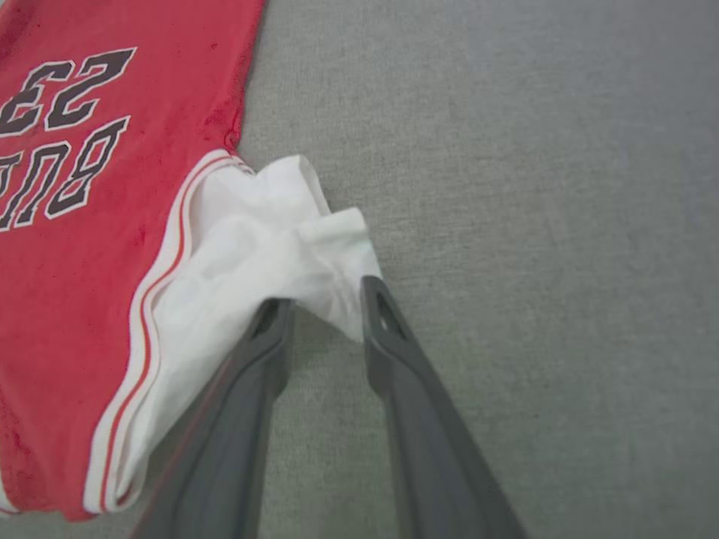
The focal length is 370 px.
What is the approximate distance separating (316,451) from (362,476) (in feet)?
0.062

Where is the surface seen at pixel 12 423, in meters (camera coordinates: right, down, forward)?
(-0.141, 0.063, 0.132)

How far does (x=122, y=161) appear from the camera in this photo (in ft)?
0.626

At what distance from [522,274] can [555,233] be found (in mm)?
23

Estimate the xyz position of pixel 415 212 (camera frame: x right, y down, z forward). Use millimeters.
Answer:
(24, -26, 166)

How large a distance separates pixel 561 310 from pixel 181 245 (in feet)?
0.507

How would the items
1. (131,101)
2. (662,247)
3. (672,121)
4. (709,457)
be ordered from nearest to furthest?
(709,457) < (662,247) < (672,121) < (131,101)

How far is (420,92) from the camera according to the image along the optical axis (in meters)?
0.197

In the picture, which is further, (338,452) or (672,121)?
(672,121)

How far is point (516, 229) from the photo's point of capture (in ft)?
0.523

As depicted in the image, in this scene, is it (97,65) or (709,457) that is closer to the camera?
(709,457)

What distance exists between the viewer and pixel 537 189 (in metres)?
0.166

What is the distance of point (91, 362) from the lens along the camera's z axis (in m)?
0.142

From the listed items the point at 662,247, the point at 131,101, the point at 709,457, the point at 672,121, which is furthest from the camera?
the point at 131,101

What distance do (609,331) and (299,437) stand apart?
123 millimetres

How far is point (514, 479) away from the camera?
0.127m

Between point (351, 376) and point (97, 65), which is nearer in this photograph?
point (351, 376)

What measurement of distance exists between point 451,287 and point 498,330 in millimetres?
24

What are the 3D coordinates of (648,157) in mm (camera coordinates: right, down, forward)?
(128, -50, 170)

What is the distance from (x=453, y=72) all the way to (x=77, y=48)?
29.0 cm

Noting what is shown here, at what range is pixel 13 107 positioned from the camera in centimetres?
23.1

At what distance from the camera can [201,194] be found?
0.516 ft

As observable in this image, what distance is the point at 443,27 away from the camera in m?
0.223
